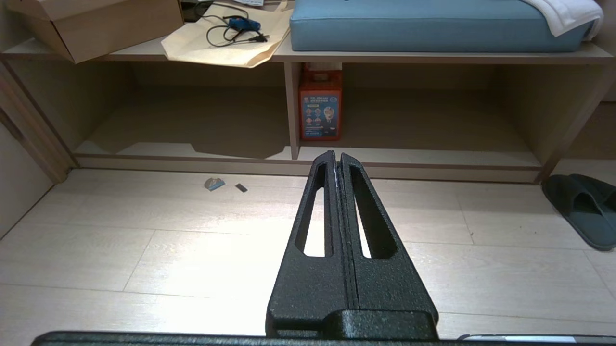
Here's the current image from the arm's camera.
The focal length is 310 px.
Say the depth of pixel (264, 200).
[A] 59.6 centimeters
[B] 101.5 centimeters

[B] 101.5 centimeters

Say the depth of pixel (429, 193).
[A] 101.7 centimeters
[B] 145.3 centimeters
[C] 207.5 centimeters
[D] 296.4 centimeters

[A] 101.7 centimeters

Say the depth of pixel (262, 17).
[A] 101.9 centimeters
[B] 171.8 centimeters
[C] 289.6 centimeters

[A] 101.9 centimeters

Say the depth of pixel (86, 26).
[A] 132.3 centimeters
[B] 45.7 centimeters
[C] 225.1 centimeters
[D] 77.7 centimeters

[D] 77.7 centimeters

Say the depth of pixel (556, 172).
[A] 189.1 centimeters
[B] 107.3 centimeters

[B] 107.3 centimeters

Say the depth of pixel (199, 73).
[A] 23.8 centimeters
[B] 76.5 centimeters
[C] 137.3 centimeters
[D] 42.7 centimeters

[C] 137.3 centimeters

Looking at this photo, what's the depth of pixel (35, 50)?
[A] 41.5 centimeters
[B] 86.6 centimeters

[B] 86.6 centimeters

